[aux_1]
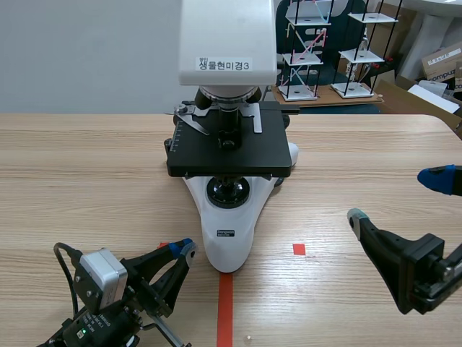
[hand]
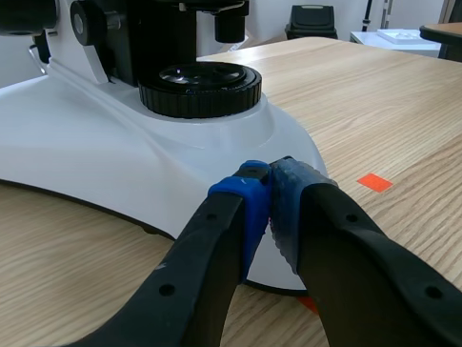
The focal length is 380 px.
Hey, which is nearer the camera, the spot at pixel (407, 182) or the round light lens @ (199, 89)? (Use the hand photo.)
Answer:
The round light lens @ (199, 89) is nearer the lens.
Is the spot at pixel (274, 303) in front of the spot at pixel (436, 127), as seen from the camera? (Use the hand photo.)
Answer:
Yes
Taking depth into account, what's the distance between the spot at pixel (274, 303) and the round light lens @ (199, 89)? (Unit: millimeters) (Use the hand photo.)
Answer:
107 millimetres or so.
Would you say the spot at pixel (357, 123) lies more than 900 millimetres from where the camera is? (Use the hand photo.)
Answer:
No
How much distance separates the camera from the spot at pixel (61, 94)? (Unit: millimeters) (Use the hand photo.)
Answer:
Depth: 244 millimetres.
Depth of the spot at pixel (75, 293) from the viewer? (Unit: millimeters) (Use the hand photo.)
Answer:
Somewhere near 182 millimetres.
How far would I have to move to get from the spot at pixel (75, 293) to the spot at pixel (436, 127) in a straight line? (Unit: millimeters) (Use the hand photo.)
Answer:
It comes to 339 millimetres.
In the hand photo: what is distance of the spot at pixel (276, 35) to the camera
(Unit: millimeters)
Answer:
Estimated at 2421 millimetres.
